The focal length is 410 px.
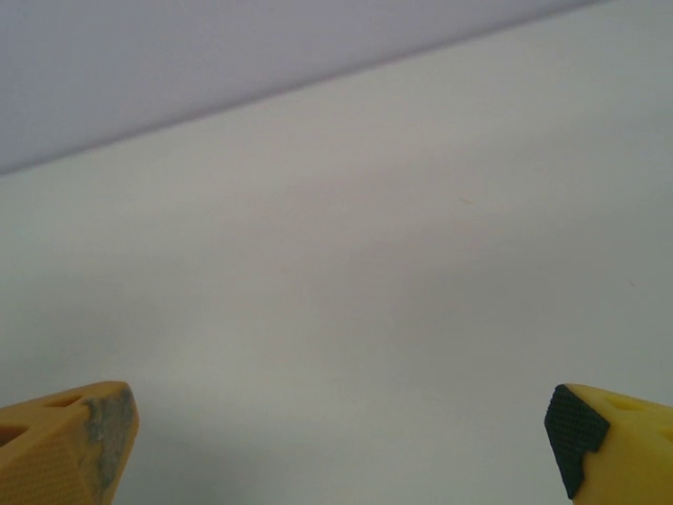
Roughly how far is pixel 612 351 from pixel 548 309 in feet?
0.141

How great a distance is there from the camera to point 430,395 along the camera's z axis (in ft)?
0.871

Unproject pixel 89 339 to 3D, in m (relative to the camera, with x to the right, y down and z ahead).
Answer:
(-0.232, 0.081, 0.380)

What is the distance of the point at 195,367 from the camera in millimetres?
329

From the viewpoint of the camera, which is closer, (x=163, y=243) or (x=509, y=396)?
(x=509, y=396)

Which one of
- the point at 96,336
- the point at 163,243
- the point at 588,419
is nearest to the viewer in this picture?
the point at 588,419

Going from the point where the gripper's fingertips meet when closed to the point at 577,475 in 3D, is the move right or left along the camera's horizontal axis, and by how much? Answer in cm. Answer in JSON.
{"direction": "right", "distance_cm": 4.8}

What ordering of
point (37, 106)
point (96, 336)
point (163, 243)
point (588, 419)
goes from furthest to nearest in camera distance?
1. point (37, 106)
2. point (163, 243)
3. point (96, 336)
4. point (588, 419)

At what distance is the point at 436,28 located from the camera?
470 mm

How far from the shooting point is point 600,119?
35.2 centimetres

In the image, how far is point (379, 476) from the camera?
9.74 inches

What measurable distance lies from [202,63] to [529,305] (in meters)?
0.452

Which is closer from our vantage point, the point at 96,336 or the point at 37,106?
the point at 96,336

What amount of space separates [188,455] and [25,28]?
19.16 inches

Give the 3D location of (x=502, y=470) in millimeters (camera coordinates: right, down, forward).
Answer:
(93, 124, 231)

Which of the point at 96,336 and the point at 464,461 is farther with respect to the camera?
the point at 96,336

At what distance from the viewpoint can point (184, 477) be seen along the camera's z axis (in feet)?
0.923

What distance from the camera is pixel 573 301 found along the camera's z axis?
0.894 feet

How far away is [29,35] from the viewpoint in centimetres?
45.7

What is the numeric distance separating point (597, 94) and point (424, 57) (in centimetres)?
19.4

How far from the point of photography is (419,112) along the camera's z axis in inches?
16.78

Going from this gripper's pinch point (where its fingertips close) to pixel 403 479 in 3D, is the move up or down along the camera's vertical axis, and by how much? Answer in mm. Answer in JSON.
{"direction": "down", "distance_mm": 100}

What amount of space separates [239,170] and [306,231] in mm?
136

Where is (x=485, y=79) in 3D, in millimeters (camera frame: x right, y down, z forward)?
(153, -180, 426)

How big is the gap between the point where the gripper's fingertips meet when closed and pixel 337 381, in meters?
0.203

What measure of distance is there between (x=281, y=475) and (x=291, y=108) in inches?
15.56

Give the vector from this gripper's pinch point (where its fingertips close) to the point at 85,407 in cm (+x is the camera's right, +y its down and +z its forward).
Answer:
(-5.0, -0.6, -1.5)
